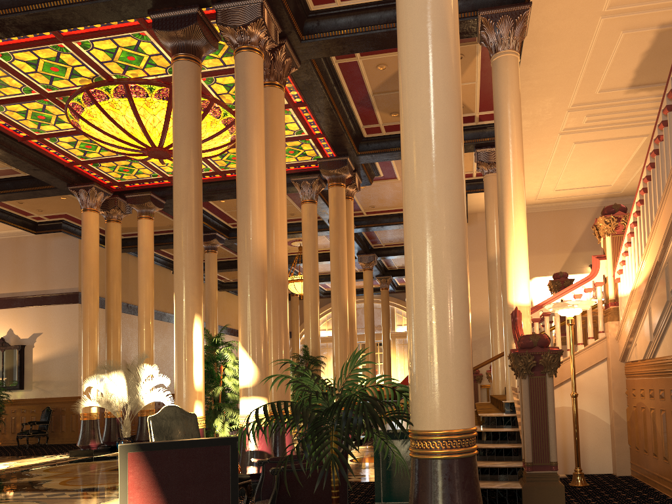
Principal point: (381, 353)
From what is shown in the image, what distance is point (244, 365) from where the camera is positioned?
6.72 meters

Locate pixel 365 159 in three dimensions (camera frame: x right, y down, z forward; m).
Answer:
(-0.37, -4.01, 11.76)

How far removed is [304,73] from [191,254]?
139 inches

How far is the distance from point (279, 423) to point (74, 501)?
4.91 m

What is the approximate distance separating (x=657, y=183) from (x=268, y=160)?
485 cm

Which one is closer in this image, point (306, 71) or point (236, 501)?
point (236, 501)

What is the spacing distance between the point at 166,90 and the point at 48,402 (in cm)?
1098

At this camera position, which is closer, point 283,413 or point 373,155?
point 283,413

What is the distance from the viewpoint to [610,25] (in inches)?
329

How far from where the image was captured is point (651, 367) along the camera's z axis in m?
5.82

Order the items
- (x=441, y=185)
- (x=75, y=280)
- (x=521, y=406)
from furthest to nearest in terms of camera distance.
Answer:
(x=75, y=280) → (x=521, y=406) → (x=441, y=185)

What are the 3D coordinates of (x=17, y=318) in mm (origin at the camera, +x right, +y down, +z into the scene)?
(-10660, -1026, 16706)

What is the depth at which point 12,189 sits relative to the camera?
12757mm

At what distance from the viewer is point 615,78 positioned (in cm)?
983

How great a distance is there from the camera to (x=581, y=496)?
18.6ft

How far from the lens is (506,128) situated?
7.24 metres

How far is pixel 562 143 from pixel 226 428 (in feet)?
31.3

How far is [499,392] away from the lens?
443 inches

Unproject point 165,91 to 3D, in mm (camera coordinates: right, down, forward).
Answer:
(-3491, -4179, 9097)

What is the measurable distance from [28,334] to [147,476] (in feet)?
53.3

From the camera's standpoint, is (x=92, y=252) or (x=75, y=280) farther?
(x=75, y=280)

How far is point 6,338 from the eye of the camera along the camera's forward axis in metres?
16.7

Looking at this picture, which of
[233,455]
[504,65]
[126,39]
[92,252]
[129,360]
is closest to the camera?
[233,455]
